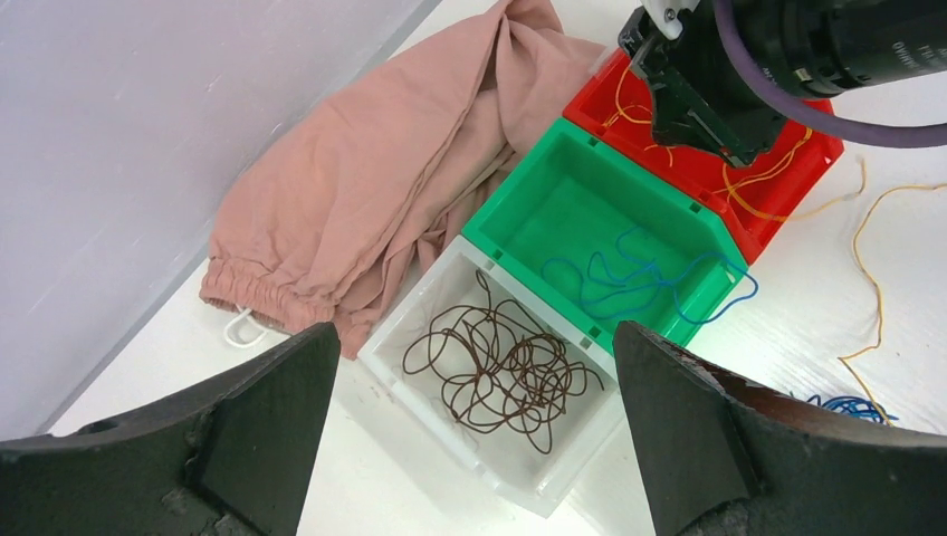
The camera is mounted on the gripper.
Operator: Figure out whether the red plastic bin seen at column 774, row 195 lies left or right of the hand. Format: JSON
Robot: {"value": "right"}
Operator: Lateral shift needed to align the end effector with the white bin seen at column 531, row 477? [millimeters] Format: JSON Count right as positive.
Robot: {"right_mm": 40}
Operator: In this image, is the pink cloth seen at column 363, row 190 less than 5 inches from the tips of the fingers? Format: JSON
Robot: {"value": false}
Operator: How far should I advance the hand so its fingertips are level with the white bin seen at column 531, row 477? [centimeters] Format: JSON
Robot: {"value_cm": 3.0}
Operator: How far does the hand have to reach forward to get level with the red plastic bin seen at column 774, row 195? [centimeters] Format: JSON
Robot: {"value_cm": 18.8}
